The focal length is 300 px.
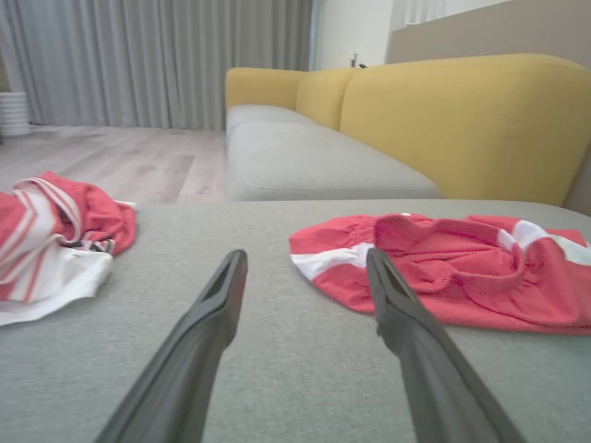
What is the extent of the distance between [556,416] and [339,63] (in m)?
2.834

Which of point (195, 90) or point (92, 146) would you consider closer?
point (92, 146)

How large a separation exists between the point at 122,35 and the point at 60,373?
3.869 meters

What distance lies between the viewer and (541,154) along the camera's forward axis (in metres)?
0.716

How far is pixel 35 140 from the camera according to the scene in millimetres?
2496

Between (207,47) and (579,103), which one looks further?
(207,47)

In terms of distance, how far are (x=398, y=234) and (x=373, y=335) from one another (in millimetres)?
106

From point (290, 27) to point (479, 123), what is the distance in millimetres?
3307

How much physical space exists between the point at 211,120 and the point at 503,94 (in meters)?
3.355

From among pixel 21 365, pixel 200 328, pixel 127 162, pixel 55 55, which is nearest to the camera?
pixel 200 328

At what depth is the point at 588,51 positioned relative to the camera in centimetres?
76.4

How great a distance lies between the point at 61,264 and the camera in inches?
10.08

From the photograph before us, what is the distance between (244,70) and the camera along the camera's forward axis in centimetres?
286.5

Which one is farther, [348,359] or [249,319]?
[249,319]

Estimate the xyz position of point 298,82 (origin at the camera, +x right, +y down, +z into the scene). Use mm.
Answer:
(28, -1258, 2765)

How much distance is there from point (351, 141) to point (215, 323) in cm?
120.0

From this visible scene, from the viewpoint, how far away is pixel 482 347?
0.225 metres

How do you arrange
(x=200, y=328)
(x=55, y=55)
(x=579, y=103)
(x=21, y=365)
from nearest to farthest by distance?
(x=200, y=328) → (x=21, y=365) → (x=579, y=103) → (x=55, y=55)

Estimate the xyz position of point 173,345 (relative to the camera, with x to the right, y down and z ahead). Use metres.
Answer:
(-0.027, 0.028, 0.067)

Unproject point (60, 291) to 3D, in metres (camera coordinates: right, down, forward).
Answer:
(-0.190, 0.057, 0.241)

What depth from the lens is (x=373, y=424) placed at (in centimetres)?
17.3

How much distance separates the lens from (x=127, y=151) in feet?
7.737

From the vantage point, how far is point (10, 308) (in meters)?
0.226
